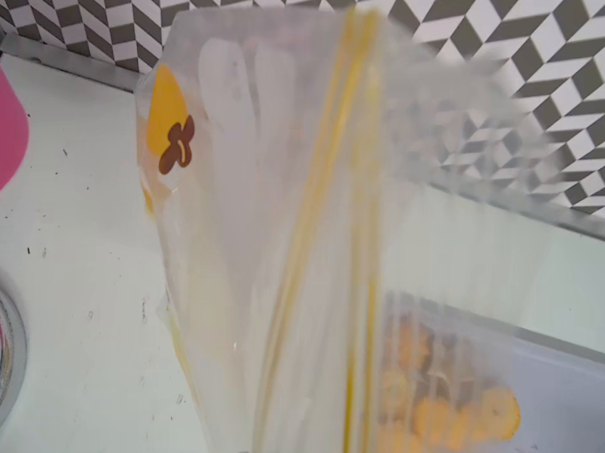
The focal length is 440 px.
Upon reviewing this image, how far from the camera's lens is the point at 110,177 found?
1.220ft

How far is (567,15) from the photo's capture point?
0.324 meters

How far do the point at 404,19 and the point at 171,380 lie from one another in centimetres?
31.3

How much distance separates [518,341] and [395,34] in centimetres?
28.2

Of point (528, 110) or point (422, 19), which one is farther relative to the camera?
point (528, 110)

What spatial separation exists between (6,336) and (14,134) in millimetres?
191

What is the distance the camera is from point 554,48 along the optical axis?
1.141ft

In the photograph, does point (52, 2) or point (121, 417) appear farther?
point (52, 2)

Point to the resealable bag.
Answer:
(286, 211)

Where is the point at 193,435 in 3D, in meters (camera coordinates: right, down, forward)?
(-0.084, 0.149, 0.323)

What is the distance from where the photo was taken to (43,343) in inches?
12.17

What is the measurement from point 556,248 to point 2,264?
0.524 m

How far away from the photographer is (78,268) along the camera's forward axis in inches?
13.23

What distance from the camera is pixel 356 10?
1.078 ft

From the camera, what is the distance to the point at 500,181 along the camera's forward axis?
47.4 cm

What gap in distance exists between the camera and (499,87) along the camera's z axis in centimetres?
38.7

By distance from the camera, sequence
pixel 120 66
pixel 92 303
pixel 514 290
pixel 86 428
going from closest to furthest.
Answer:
pixel 86 428 < pixel 92 303 < pixel 120 66 < pixel 514 290

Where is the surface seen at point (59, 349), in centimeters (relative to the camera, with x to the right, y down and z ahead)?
(-18.8, 9.0, 31.1)
